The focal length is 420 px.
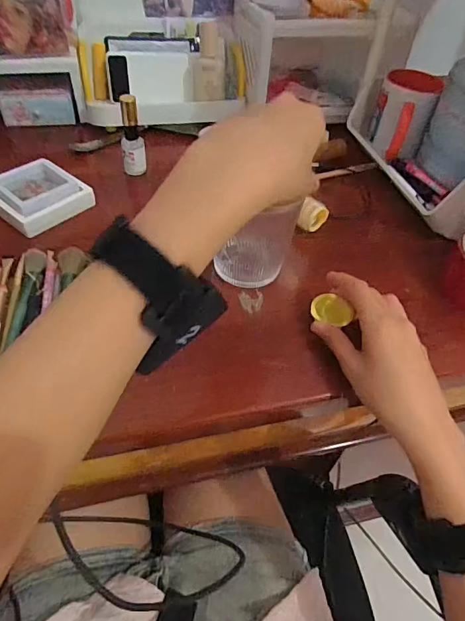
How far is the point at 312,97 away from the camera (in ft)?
2.19

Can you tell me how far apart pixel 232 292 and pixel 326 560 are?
16.34 inches

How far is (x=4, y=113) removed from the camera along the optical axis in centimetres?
58.0

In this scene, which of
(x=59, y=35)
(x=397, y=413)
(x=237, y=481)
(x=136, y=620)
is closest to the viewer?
(x=397, y=413)

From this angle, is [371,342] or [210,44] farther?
[210,44]

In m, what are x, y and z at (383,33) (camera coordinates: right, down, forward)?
(0.197, -0.361, 0.551)

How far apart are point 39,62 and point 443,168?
540 millimetres

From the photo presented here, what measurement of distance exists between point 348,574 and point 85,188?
59.5 cm

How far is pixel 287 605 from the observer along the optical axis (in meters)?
0.41

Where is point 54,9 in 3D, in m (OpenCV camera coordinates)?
(-0.225, -0.379, 0.534)

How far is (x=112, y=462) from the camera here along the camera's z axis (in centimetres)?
38.9

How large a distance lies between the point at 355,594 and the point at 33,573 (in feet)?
1.31

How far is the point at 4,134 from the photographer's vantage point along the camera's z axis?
595mm

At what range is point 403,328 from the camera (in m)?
0.33

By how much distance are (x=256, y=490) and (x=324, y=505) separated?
15.9cm

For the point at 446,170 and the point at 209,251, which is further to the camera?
the point at 446,170

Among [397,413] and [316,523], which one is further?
[316,523]

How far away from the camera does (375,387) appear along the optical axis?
0.32 meters

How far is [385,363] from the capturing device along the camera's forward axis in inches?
12.67

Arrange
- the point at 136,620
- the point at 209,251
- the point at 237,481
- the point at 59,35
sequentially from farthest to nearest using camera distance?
the point at 59,35, the point at 237,481, the point at 136,620, the point at 209,251

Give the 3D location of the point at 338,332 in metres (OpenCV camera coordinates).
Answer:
(0.090, 0.019, 0.358)

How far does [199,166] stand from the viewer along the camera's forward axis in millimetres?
211

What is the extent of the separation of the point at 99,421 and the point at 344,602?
521 mm
